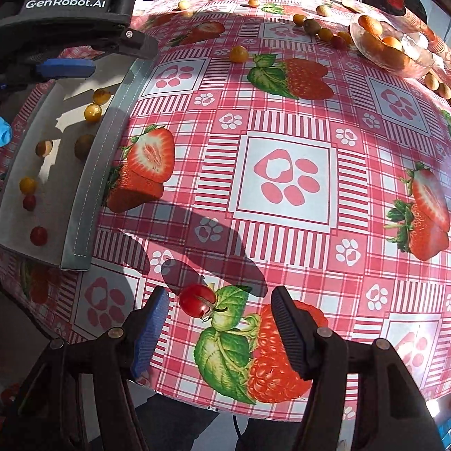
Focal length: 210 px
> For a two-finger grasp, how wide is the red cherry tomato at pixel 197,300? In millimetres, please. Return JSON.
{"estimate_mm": 23}
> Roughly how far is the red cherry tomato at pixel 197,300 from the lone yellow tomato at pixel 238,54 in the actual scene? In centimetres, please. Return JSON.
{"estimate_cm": 23.3}
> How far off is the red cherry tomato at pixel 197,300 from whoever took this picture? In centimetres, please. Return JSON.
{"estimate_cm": 12.0}
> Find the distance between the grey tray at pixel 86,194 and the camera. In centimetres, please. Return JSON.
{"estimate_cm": 14.8}
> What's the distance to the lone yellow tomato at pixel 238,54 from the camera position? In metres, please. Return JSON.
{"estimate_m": 0.161}
